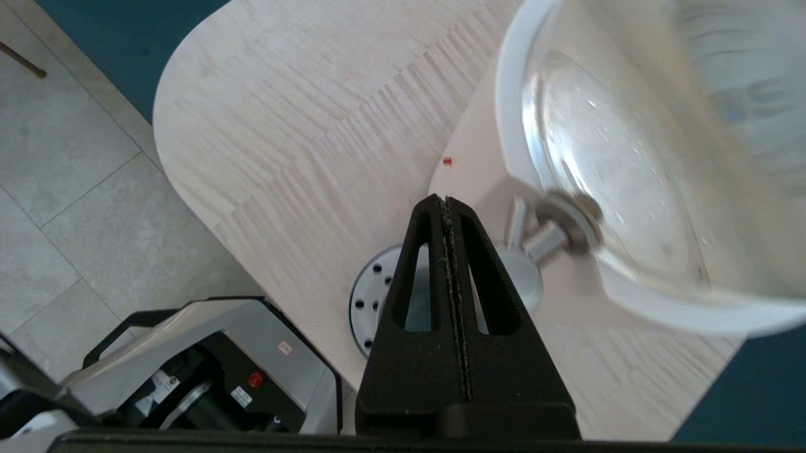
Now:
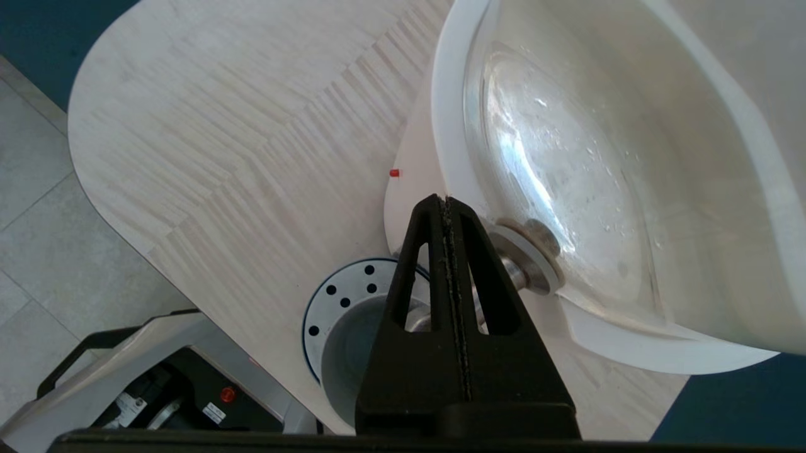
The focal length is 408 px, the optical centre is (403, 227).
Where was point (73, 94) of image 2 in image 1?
[160, 84]
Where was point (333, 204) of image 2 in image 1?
[380, 195]
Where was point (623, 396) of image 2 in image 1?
[644, 395]
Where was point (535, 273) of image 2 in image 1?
[578, 236]
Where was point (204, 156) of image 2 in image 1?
[268, 145]
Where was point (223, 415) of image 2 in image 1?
[249, 399]
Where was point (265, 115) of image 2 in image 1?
[324, 111]
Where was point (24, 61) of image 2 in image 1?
[105, 59]
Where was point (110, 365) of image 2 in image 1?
[149, 344]
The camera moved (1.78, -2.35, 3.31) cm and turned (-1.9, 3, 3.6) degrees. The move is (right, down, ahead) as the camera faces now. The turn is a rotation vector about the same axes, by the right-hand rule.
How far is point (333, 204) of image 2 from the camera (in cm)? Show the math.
In image 1: (380, 195)
Lens distortion: small
Corrected for the turn = (380, 195) rotated by (1.9, -3, -3.6) degrees = (356, 183)
Disparity in x = 356 - 333 = 23 px
Pixels from centre = 356 - 403 = -47 px
Depth = (focal length * move right - pixels from centre * move ahead) / disparity = (408 * 1.78 - (-47) * 3.31) / 23 = (726.24 - (-155.57)) / 23 = 881.81 / 23 = 38.3 cm
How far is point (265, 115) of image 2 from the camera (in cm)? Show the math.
In image 1: (324, 111)
Lens distortion: small
Corrected for the turn = (324, 111) rotated by (1.9, -3, -3.6) degrees = (293, 101)
Disparity in x = 293 - 265 = 28 px
Pixels from centre = 293 - 403 = -110 px
Depth = (focal length * move right - pixels from centre * move ahead) / disparity = (408 * 1.78 - (-110) * 3.31) / 28 = (726.24 - (-364.1)) / 28 = 1090.34 / 28 = 38.9 cm
